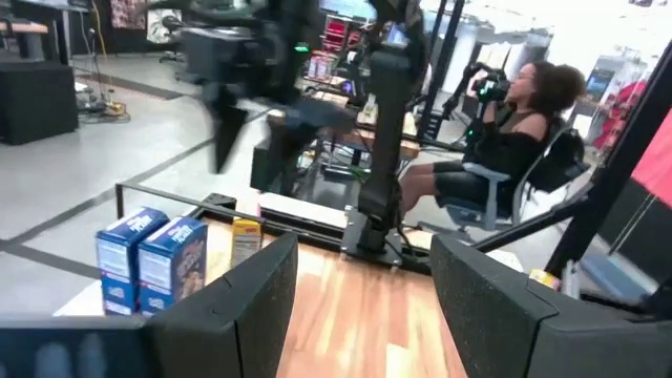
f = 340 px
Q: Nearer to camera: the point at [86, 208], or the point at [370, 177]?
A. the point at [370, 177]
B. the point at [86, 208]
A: A
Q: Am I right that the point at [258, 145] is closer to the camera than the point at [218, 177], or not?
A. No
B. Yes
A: B
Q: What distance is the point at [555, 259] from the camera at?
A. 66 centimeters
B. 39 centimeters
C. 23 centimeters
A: A
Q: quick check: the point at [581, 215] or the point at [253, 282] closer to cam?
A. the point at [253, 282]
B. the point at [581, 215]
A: A
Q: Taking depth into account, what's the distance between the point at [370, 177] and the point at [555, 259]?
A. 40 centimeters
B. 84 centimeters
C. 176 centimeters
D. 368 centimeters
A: A
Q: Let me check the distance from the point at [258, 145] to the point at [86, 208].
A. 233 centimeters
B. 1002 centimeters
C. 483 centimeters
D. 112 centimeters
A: D
